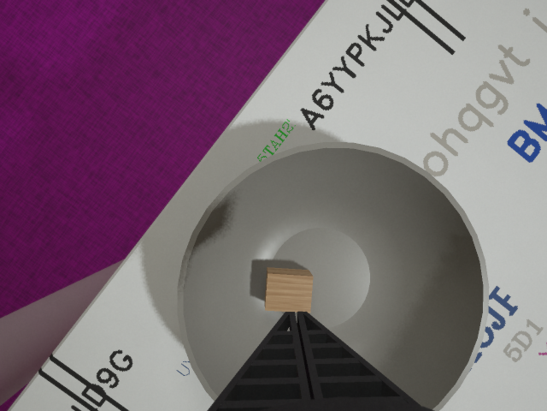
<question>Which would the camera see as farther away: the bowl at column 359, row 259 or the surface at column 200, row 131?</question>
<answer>surface at column 200, row 131</answer>
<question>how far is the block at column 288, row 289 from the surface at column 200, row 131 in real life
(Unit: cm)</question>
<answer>90.5</answer>
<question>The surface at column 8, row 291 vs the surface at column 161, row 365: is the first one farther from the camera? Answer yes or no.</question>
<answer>Yes</answer>
